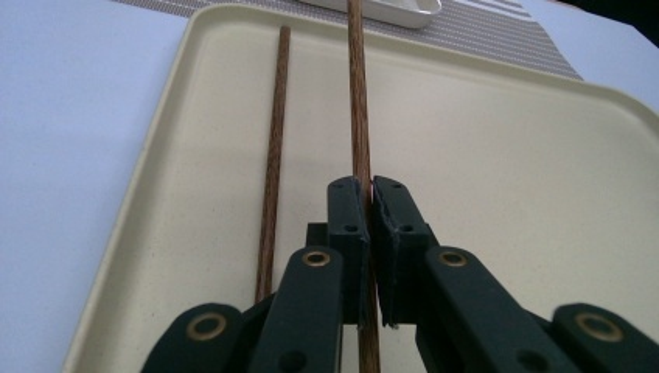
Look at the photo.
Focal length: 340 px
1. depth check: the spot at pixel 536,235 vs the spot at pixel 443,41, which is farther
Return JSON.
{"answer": "spot at pixel 443,41"}
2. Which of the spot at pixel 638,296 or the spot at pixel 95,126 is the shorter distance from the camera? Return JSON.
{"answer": "spot at pixel 95,126"}
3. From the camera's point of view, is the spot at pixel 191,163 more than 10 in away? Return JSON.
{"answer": false}
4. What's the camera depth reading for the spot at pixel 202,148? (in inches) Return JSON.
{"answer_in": 6.2}
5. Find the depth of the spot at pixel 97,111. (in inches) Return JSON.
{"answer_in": 6.1}
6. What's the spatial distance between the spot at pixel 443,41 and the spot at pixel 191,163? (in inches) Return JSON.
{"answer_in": 9.9}
